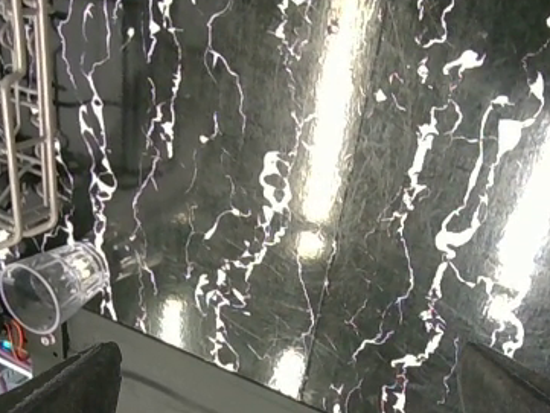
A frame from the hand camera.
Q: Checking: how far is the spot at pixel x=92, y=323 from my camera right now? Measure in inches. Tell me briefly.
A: The spot at pixel x=92, y=323 is at a depth of 22.4 in.
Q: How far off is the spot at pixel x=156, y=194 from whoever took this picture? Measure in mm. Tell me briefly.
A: The depth of the spot at pixel x=156, y=194 is 483 mm.
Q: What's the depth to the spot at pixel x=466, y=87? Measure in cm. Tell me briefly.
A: The camera is separated from the spot at pixel x=466, y=87 by 35.1 cm.
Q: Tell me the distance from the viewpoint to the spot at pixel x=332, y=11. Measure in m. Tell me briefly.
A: The camera is separated from the spot at pixel x=332, y=11 by 0.374 m.
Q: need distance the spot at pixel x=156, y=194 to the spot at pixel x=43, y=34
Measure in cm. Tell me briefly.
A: The spot at pixel x=156, y=194 and the spot at pixel x=43, y=34 are 13.8 cm apart.
